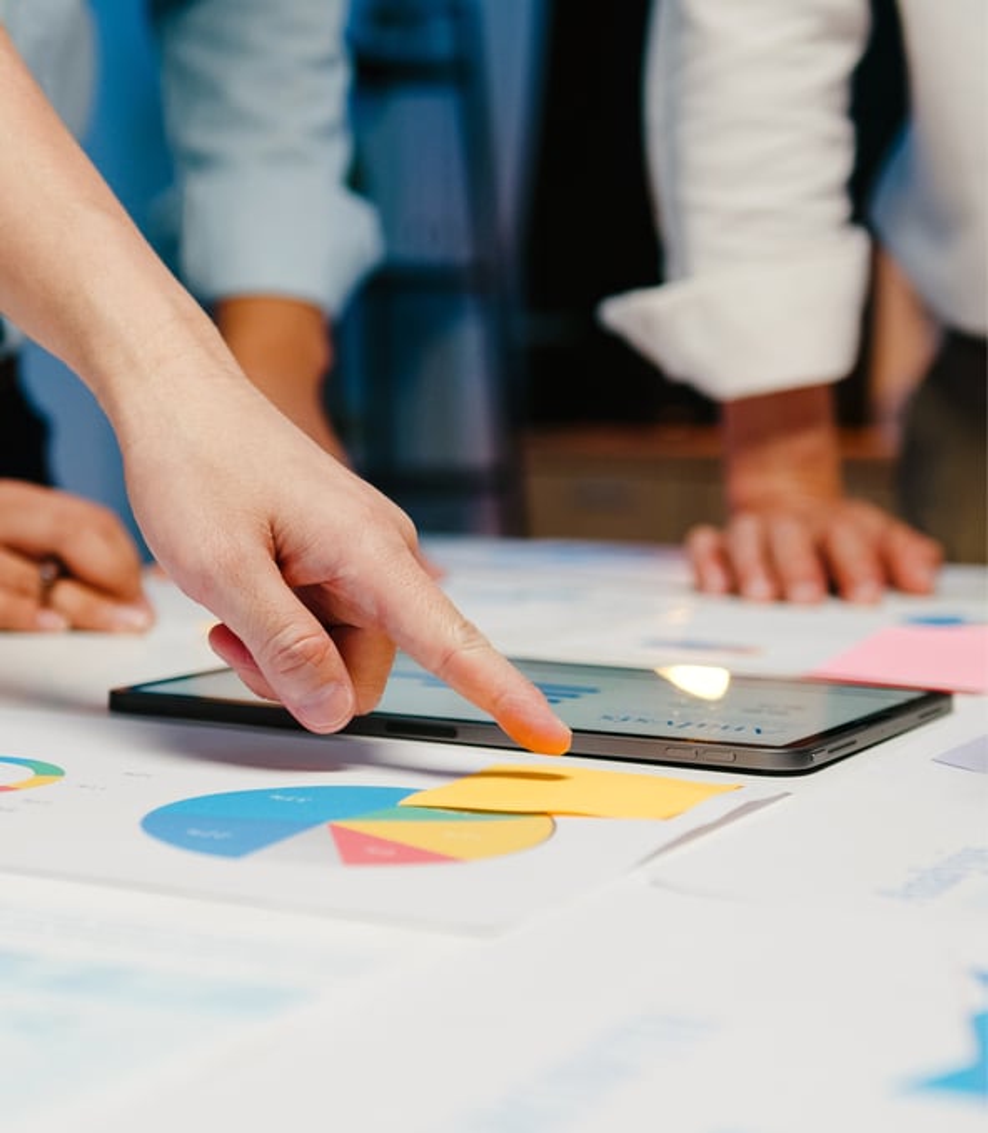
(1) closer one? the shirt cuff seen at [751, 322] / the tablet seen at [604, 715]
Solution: The tablet is in front.
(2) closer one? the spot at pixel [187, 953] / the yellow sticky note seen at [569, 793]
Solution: The spot at pixel [187, 953] is in front.
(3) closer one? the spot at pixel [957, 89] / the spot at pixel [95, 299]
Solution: The spot at pixel [95, 299] is in front.
